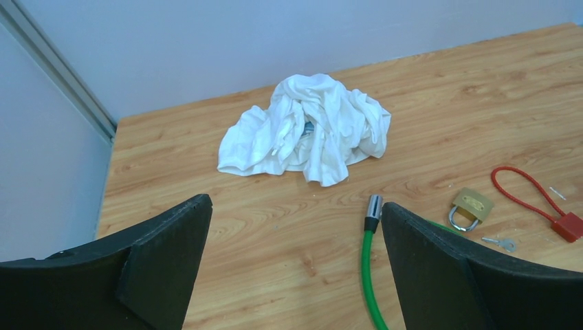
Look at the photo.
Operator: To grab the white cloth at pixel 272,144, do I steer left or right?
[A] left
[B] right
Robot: A
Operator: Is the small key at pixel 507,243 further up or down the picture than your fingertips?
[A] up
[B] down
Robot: B
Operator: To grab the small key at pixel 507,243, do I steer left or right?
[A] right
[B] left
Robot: A
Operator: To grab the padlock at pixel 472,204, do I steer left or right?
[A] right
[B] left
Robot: A
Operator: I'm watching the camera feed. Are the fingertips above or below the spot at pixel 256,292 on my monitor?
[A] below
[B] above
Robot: B
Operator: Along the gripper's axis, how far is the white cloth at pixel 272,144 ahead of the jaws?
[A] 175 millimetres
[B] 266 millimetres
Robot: B
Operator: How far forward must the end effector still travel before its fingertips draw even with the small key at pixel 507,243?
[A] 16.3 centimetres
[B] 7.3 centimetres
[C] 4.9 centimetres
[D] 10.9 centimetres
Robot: D
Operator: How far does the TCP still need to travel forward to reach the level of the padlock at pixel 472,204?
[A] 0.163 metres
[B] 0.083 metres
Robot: A
